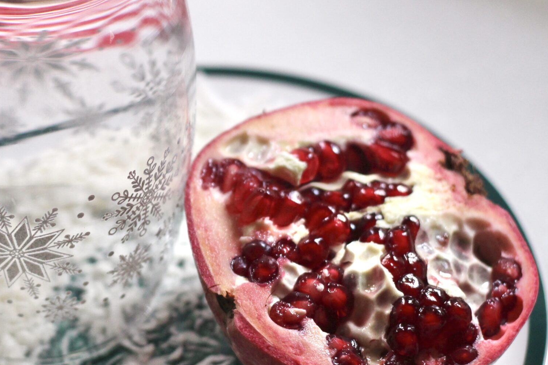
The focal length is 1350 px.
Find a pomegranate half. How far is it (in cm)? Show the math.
Location: (354, 255)
Edges: (194, 165), (509, 342)
Size in pixels = sqrt((509 - 194)^2 + (342 - 165)^2) = 361 px
True size ≈ 8.8 cm
Depth = focal length * true size / size in pixels = 1350 * 8.8 / 361 = 32.9 cm
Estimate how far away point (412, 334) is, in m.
0.31
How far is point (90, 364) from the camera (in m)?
0.35
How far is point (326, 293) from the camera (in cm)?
31.8
